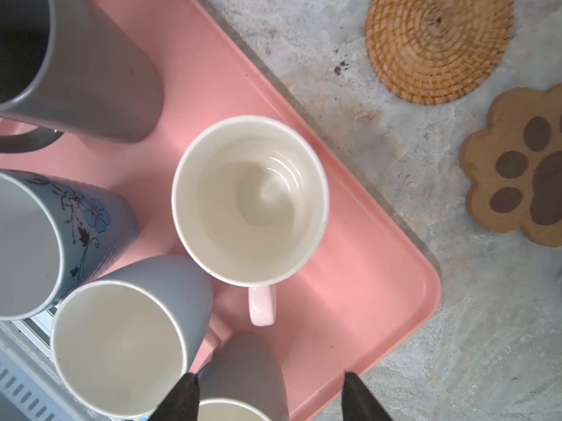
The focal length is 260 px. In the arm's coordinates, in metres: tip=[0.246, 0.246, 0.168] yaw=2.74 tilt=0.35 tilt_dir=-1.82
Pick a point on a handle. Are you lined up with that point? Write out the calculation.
Handle: pixel (262, 294)
Going straight down, the gripper lands at: (273, 308)
Error right in the picture ≈ -0.006 m
Error up in the picture ≈ 0.009 m
Picture right, in the arm's axes = (cos(yaw), sin(yaw)) = (cos(2.74), sin(2.74)) = (-0.920, 0.391)
Picture up, in the arm's axes = (-sin(yaw), cos(yaw)) = (-0.391, -0.920)
Move = error right * picture right + error up * picture up = -0.006 * (-0.920, 0.391) + 0.009 * (-0.391, -0.920) = (0.002, -0.011) m
New position = tip + move = (0.246, 0.246) + (0.002, -0.011) = (0.248, 0.235) m
Length of the move = sqrt(0.002^2 + (-0.011)^2) = 0.011 m
Lined up (within 0.02 m)? 0.011 < 0.02, so yes
